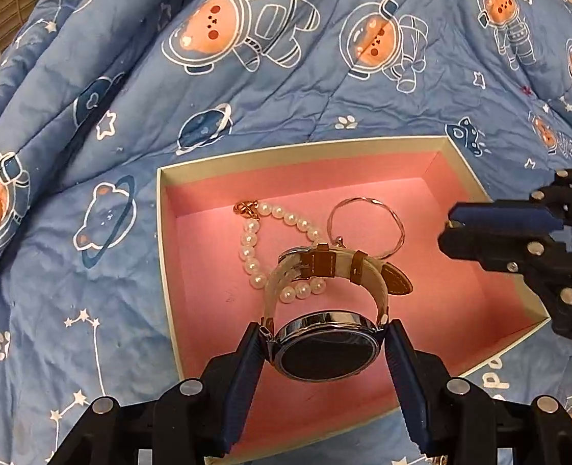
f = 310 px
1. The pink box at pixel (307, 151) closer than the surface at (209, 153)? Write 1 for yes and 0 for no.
1
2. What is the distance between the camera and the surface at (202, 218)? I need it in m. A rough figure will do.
About 0.20 meters
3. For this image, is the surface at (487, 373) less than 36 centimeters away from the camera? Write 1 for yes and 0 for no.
1
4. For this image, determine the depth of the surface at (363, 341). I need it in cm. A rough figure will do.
About 10 centimeters
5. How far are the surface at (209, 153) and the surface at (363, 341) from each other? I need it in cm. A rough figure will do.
About 18 centimeters
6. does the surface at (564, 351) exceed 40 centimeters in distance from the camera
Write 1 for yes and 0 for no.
0
